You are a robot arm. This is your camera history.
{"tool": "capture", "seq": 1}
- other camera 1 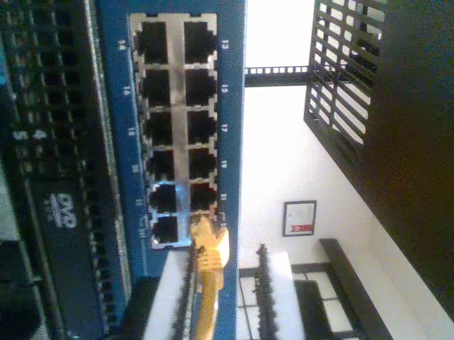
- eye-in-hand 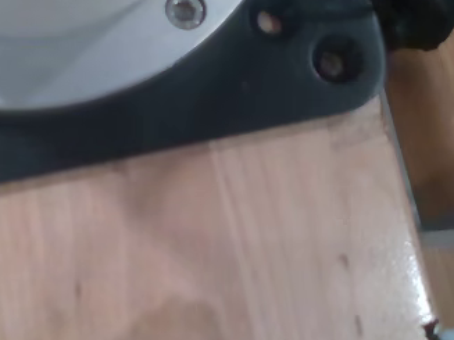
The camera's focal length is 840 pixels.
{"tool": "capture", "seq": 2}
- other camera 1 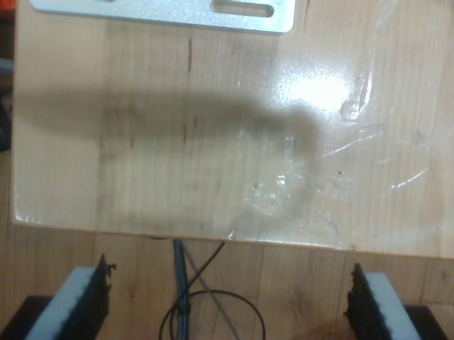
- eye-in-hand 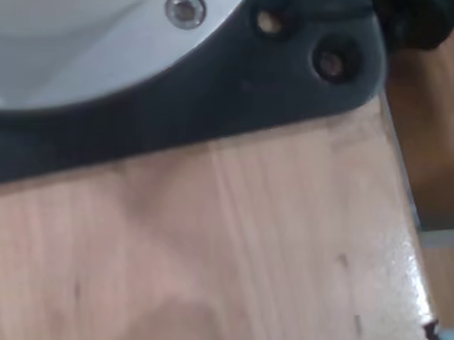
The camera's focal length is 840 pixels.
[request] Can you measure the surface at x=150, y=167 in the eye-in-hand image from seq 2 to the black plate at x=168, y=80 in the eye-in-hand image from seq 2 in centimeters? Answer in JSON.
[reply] {"result_cm": 2.6}
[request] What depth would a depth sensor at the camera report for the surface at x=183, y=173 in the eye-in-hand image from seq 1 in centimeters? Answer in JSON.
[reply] {"result_cm": 19.0}
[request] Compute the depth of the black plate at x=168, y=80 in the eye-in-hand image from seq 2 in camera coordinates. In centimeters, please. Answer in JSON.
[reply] {"result_cm": 17.0}
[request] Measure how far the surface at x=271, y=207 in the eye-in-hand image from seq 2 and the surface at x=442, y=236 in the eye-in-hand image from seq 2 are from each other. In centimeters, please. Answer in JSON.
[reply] {"result_cm": 48.0}
